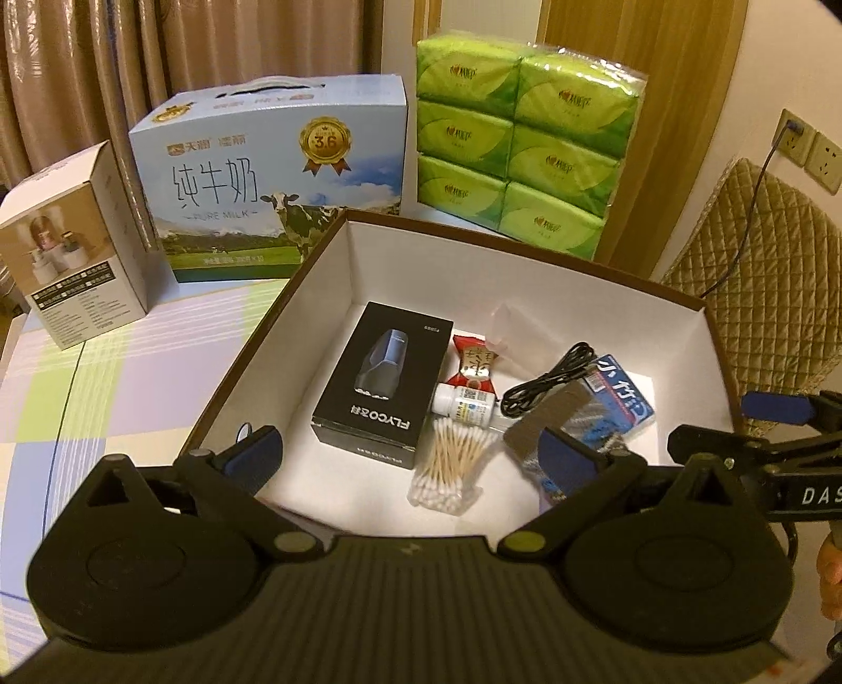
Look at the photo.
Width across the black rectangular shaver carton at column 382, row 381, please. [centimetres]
That'd be about 7.8 centimetres.
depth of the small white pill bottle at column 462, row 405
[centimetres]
Looks like 29.9 centimetres.
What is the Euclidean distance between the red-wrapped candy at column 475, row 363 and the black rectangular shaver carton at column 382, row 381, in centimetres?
8.7 centimetres or so.
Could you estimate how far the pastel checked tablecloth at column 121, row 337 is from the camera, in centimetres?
That's 35.6 centimetres.
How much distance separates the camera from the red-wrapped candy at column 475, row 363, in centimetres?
Depth: 33.5 centimetres.
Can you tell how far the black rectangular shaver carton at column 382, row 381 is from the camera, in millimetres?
296 millimetres, roughly.
